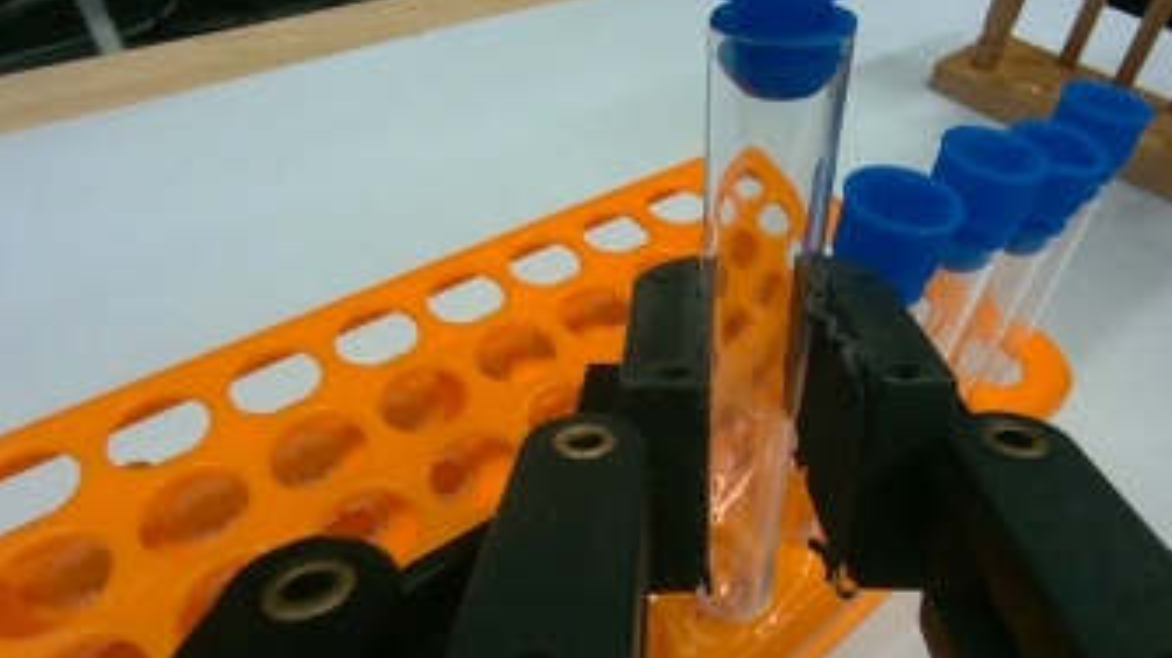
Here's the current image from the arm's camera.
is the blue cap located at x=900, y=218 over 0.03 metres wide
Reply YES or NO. NO.
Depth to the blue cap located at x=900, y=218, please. ~0.091 metres.
